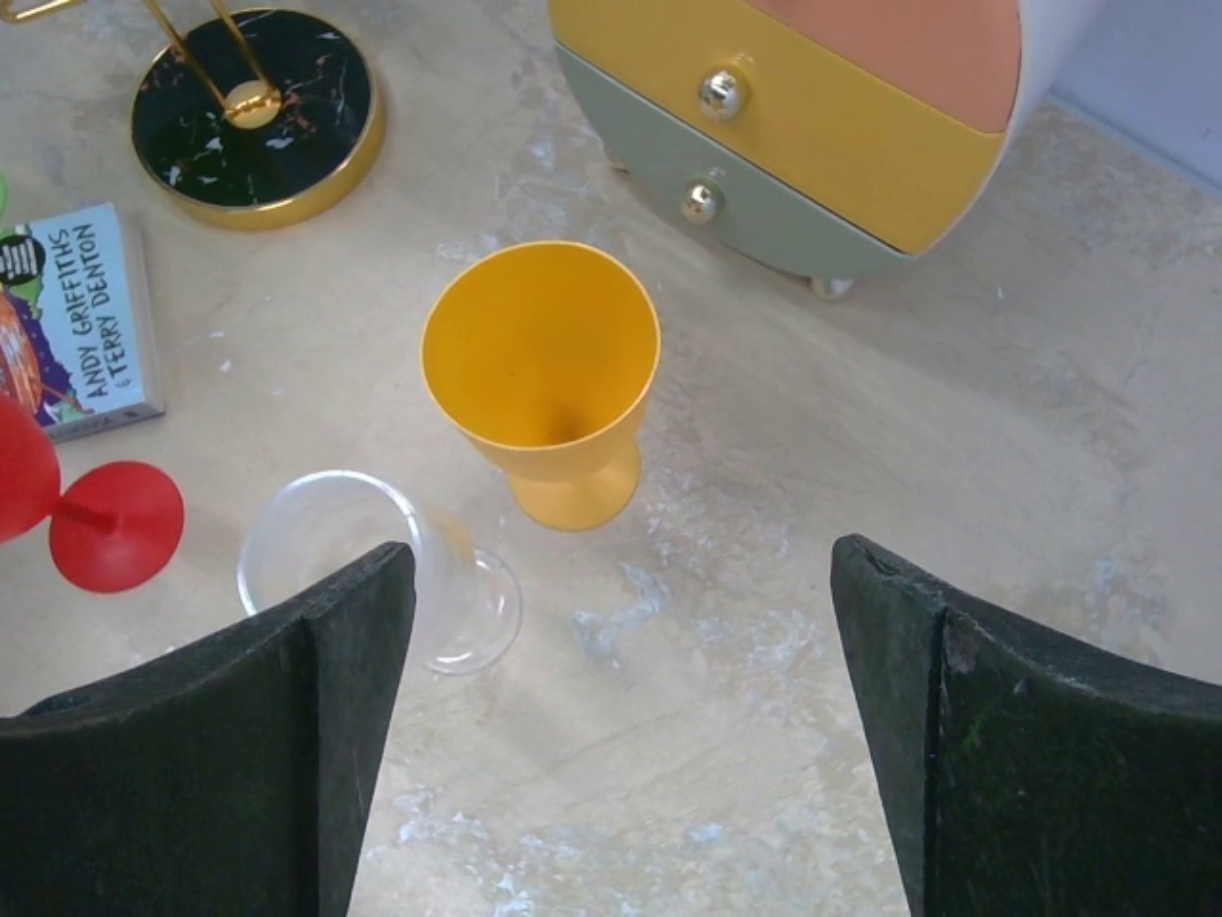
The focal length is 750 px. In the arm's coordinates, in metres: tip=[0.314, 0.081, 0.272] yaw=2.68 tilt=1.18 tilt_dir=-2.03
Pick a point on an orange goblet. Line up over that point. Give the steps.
Orange goblet: at (539, 365)
Spot straight below the gripper: (622, 639)
Error right in the picture ≈ -0.038 m
Error up in the picture ≈ 0.114 m
Picture right, in the arm's axes = (cos(yaw), sin(yaw)) = (cos(2.68), sin(2.68)) = (-0.895, 0.445)
Picture up, in the arm's axes = (-sin(yaw), cos(yaw)) = (-0.445, -0.895)
Move = error right · picture right + error up · picture up = -0.038 · (-0.895, 0.445) + 0.114 · (-0.445, -0.895) = (-0.017, -0.119) m
New position = tip + move = (0.314, 0.081) + (-0.017, -0.119) = (0.297, -0.038) m
Length of the move = √((-0.017)² + (-0.119)²) = 0.120 m
Already lined up (within 0.02 m)? 0.120 ≥ 0.02, so no
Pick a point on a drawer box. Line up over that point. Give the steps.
Drawer box: at (821, 115)
Spot straight below the gripper: (622, 639)
Error right in the picture ≈ 0.084 m
Error up in the picture ≈ 0.206 m
Picture right, in the arm's axes = (cos(yaw), sin(yaw)) = (cos(2.68), sin(2.68)) = (-0.895, 0.445)
Picture up, in the arm's axes = (-sin(yaw), cos(yaw)) = (-0.445, -0.895)
Move = error right · picture right + error up · picture up = 0.084 · (-0.895, 0.445) + 0.206 · (-0.445, -0.895) = (-0.167, -0.147) m
New position = tip + move = (0.314, 0.081) + (-0.167, -0.147) = (0.147, -0.066) m
Length of the move = √((-0.167)² + (-0.147)²) = 0.222 m
Already lined up (within 0.02 m)? 0.222 ≥ 0.02, so no
